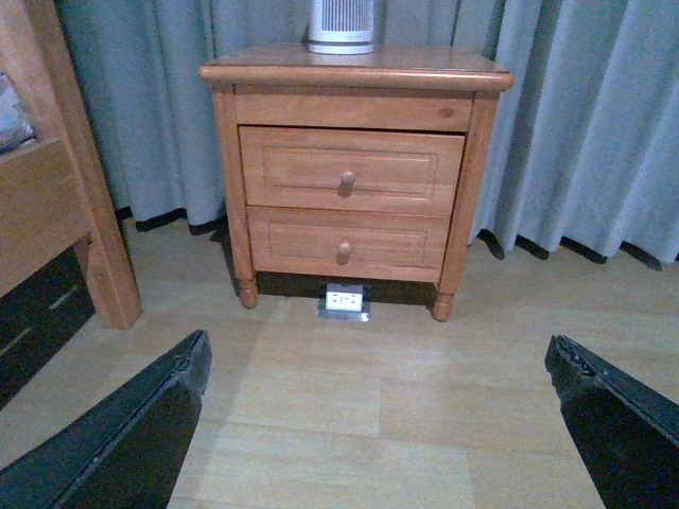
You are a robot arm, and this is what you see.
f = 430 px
What distance separates the floor socket plate at (x=346, y=300) from the camera, in inches?
Answer: 36.9 in, roughly.
What's the camera depth reading for the point at (x=487, y=110), in inches?
Answer: 25.3 in, roughly.
From where the camera sits, does the point at (x=71, y=127) lie nearer than the point at (x=582, y=86)?
Answer: yes
I'd like to know the distance between the point at (x=70, y=124) and the floor socket plate at (x=346, y=300). Answer in inches.
Answer: roughly 23.6 in
From the point at (x=617, y=469), how far is the point at (x=582, y=86), in inches?
Answer: About 40.0 in apart.
From the camera, how far is the point at (x=70, y=124), in inches?
Answer: I'd estimate 25.8 in.
Which of the two, the point at (x=448, y=490) or the point at (x=617, y=469), is further from the camera?
Answer: Looks like the point at (x=448, y=490).
Camera-to-point at (x=632, y=120) range, in inches?
Answer: Maybe 35.3 in.
